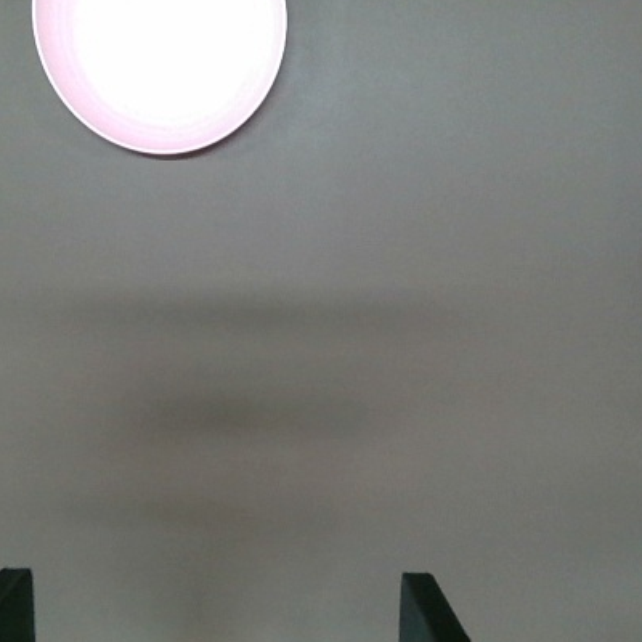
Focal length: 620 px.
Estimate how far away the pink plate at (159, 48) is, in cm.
48.4
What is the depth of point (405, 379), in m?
0.58
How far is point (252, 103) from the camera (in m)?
0.50
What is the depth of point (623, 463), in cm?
60.9
